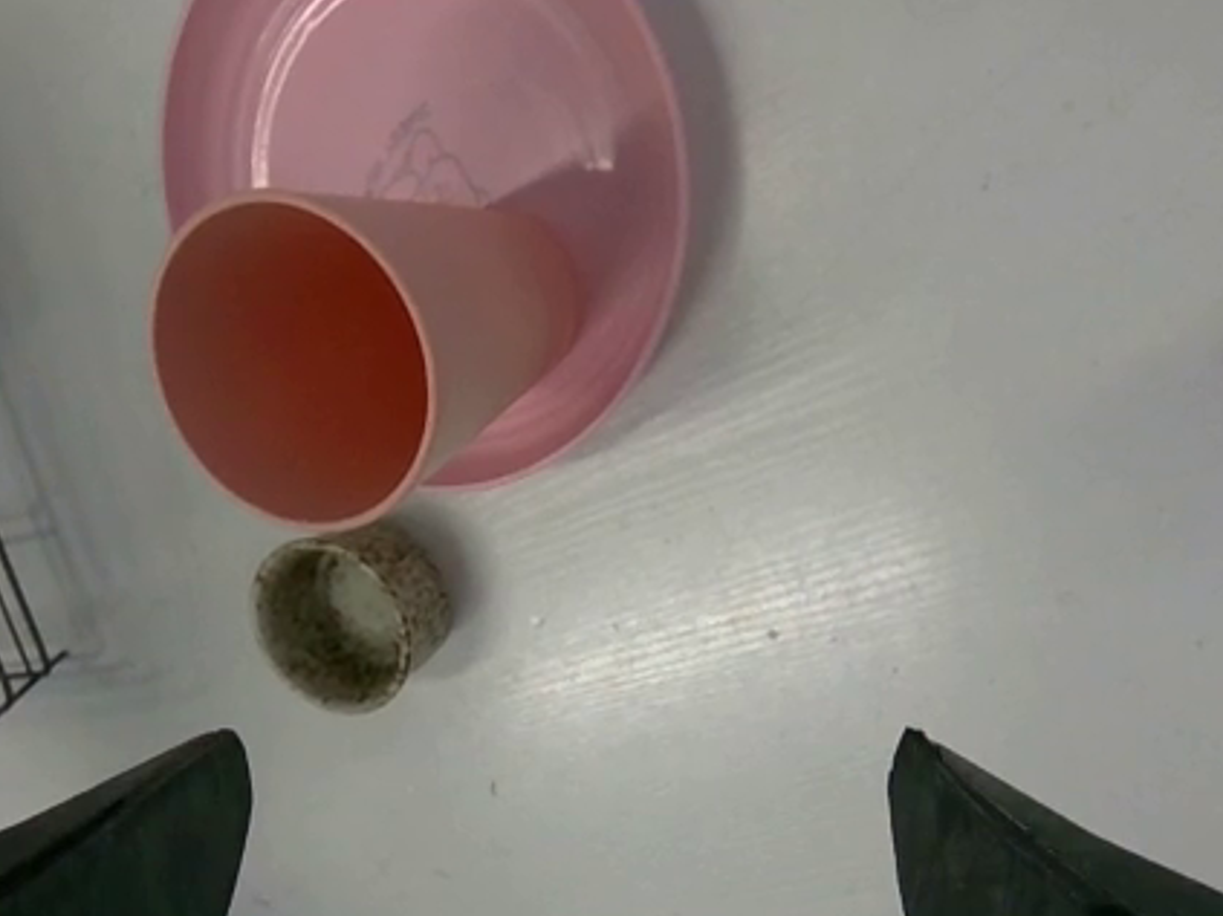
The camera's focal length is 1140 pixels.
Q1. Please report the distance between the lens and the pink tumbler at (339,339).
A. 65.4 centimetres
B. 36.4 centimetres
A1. B

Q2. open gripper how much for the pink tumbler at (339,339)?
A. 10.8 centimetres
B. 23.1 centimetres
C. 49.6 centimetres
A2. A

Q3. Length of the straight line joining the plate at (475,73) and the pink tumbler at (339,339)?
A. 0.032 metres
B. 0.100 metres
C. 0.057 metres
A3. B

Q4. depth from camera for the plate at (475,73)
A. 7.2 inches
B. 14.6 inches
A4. B

